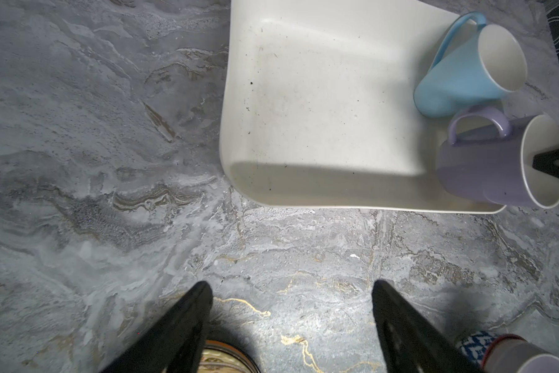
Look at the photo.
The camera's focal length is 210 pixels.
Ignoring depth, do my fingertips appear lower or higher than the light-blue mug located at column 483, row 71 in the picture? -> In the picture, the fingertips appear lower than the light-blue mug located at column 483, row 71.
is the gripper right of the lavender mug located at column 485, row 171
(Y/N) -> N
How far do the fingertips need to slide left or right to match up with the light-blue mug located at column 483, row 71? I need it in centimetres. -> Looks like 22.1 cm to the right.
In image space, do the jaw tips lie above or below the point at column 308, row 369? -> The jaw tips appear above the point at column 308, row 369 in the 2D image.
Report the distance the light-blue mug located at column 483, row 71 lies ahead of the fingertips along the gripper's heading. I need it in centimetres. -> Roughly 19.9 cm ahead of the tips.
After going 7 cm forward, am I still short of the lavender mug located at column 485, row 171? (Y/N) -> Y
